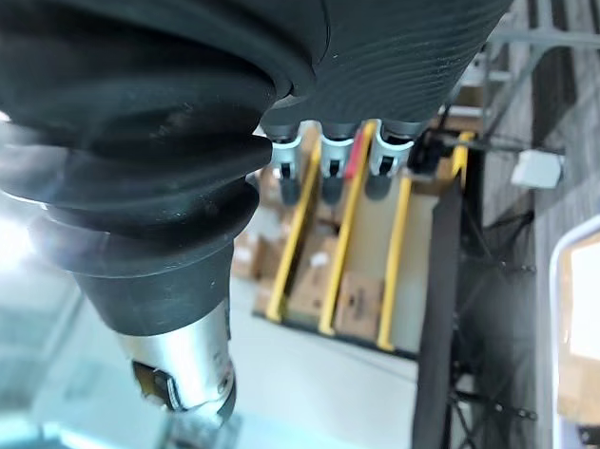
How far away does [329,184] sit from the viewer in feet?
0.532

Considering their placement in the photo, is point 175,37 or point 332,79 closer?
point 175,37

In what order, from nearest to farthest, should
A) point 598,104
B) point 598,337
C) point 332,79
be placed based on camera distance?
point 332,79
point 598,337
point 598,104

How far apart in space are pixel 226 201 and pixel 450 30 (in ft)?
0.210

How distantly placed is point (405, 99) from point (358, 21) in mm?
30

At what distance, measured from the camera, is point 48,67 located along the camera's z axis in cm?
3.8

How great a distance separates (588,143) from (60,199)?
4.552 feet

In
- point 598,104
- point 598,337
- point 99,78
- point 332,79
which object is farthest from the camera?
point 598,104

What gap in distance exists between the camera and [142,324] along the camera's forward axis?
3.73 inches

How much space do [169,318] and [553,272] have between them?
0.416 m

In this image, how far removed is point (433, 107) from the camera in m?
0.084

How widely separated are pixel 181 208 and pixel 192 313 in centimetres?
4.7

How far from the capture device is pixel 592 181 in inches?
36.05

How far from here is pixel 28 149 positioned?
0.049 m

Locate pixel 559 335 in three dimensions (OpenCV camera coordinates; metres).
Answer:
(0.278, 0.119, 0.302)

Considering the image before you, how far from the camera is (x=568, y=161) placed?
1060 mm

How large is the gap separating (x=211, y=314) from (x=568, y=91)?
157.2 centimetres

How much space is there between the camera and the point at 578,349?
27.8cm

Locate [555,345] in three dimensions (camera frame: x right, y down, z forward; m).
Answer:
(0.275, 0.130, 0.303)

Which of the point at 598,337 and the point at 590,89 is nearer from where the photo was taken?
the point at 598,337

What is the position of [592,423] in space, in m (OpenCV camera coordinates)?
(0.269, 0.183, 0.248)

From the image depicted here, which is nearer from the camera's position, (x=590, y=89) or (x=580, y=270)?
(x=580, y=270)

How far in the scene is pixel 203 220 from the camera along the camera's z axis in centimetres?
7.6
